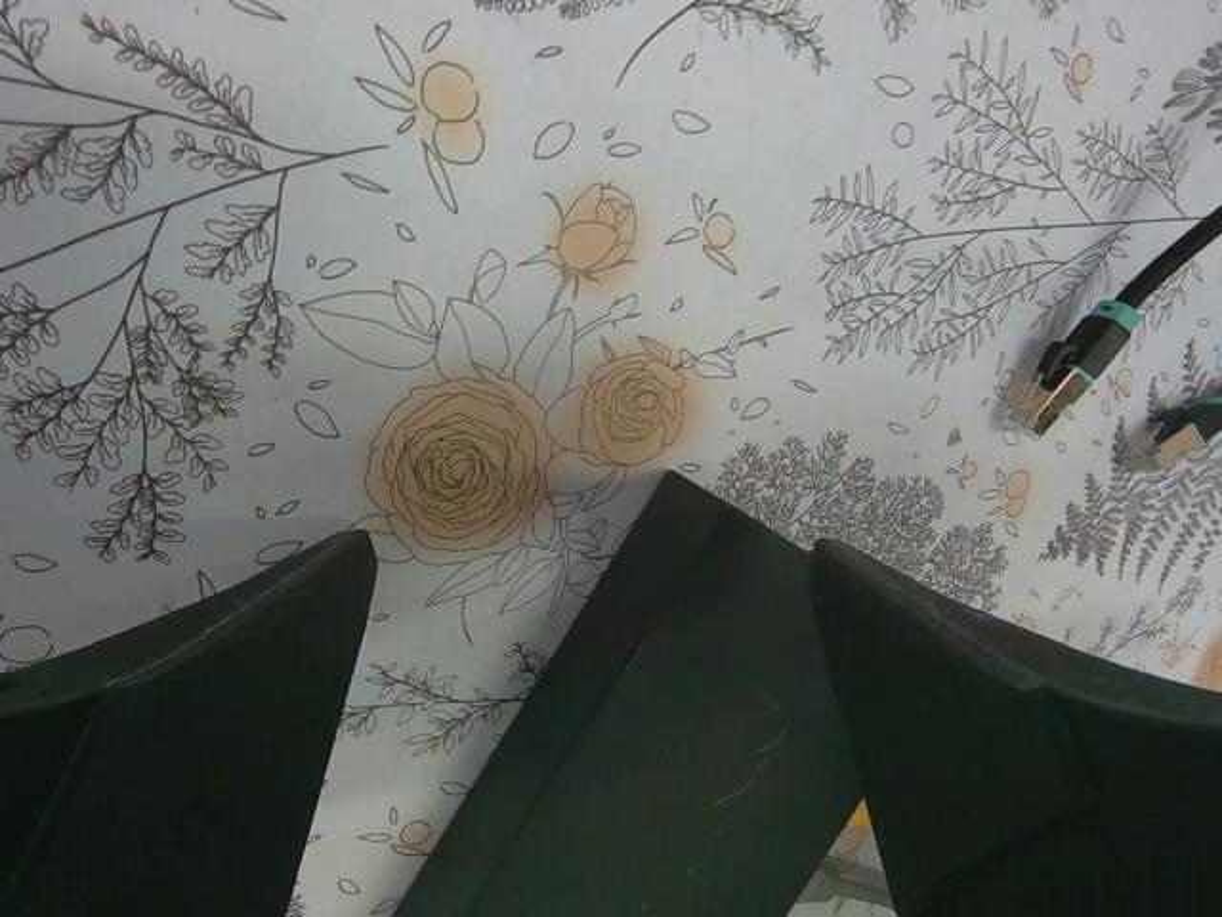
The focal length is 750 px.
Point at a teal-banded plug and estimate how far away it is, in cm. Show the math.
Position in the image: (1075, 362)
Opposite edges: (1049, 344), (1093, 380)
Apparent size = √((1093 − 1049)² + (380 − 344)²) = 57 px
Physical size ≈ 1.5 cm
Depth = focal length × physical size ÷ apparent size = 750 × 1.5 ÷ 57 = 19.7 cm
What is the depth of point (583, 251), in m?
0.154
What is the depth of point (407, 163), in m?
0.136
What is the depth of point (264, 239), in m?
0.130
